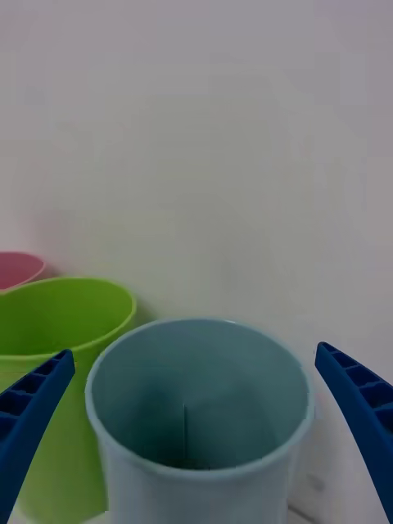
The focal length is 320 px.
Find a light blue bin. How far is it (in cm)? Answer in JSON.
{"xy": [191, 421], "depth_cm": 34.6}
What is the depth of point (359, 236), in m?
0.252
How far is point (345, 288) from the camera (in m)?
0.268
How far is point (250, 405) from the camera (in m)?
0.311
